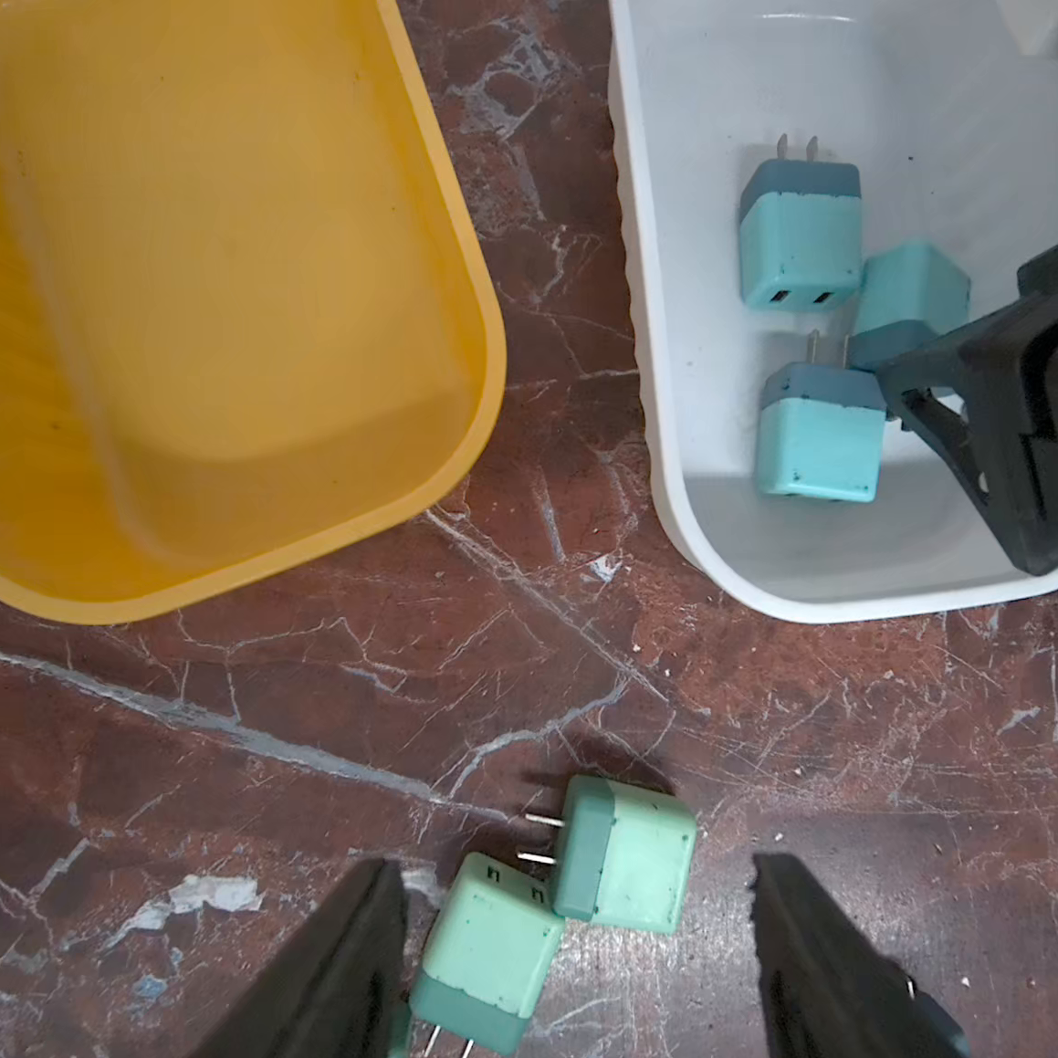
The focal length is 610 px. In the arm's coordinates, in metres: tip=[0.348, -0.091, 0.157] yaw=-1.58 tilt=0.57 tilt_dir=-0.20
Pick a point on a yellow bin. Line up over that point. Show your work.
Yellow bin: at (144, 214)
Going straight down, the gripper lands at: (533, 713)
Error right in the image ≈ -0.147 m
Error up in the image ≈ 0.179 m
Image right, in the arm's axes = (cos(yaw), sin(yaw)) = (cos(-1.58), sin(-1.58)) = (-0.009, -1.000)
Image up, in the arm's axes = (-sin(yaw), cos(yaw)) = (1.000, -0.009)
Move = error right · image right + error up · image up = -0.147 · (-0.009, -1.000) + 0.179 · (1.000, -0.009) = (0.180, 0.145) m
Target = tip + move = (0.348, -0.091) + (0.180, 0.145) = (0.528, 0.054) m
Length of the move = √(0.180² + 0.145²) = 0.231 m
Lined up to begin with (within 0.02 m)? 0.231 ≥ 0.02, so no
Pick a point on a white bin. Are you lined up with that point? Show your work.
White bin: at (966, 127)
Going straight down, the gripper lands at: (533, 713)
Error right in the image ≈ 0.175 m
Error up in the image ≈ 0.220 m
Image right, in the arm's axes = (cos(yaw), sin(yaw)) = (cos(-1.58), sin(-1.58)) = (-0.009, -1.000)
Image up, in the arm's axes = (-sin(yaw), cos(yaw)) = (1.000, -0.009)
Move = error right · image right + error up · image up = 0.175 · (-0.009, -1.000) + 0.220 · (1.000, -0.009) = (0.218, -0.177) m
Target = tip + move = (0.348, -0.091) + (0.218, -0.177) = (0.566, -0.268) m
Length of the move = √(0.218² + (-0.177)²) = 0.281 m
Lined up (within 0.02 m)? 0.281 ≥ 0.02, so no
